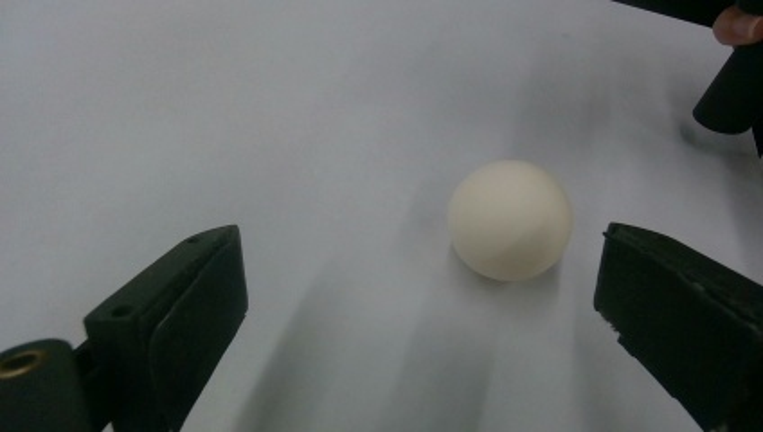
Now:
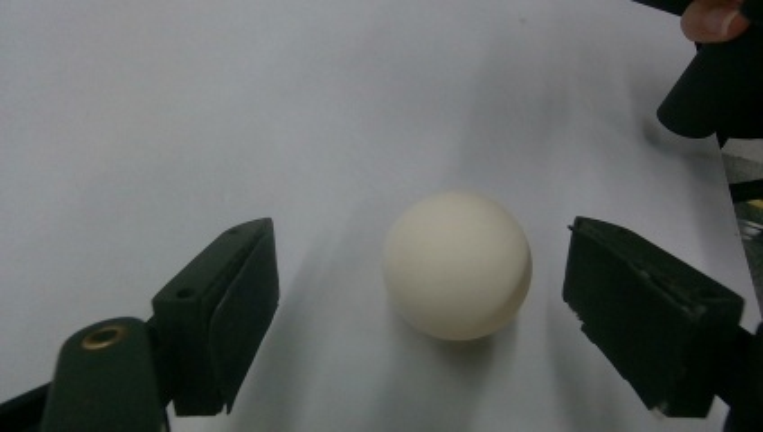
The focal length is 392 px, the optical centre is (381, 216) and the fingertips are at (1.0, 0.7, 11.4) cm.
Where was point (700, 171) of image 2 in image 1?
[738, 169]
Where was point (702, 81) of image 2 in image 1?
[736, 81]
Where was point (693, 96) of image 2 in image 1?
[725, 94]
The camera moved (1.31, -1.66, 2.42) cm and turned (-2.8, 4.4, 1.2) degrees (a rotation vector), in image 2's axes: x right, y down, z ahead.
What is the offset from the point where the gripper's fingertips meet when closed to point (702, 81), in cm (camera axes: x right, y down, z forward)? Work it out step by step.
Same point in image 1: (736, 81)
Lens distortion: small
Corrected for the turn = (736, 81) rotated by (2.8, -4.4, -1.2) degrees = (687, 62)
Disparity in y = 62 - 81 = -19 px
Pixels from centre = 62 - 216 = -154 px
Depth = (focal length × move down - pixels from centre × move ahead) / disparity = (392 × (-1.66) - (-154) × 2.42) / (-19) = (-650.72 - (-372.68)) / (-19) = -278.04 / (-19) = 14.6 cm
Right of the camera ≈ 12.1 cm
Down from the camera ≈ -5.1 cm
From the fingertips = (right, down, depth) - fingertips = (12.1, -5.1, 14.6) - (1.0, 0.7, 11.4) = (11.1, -5.8, 3.2) cm
Between the fingers? no
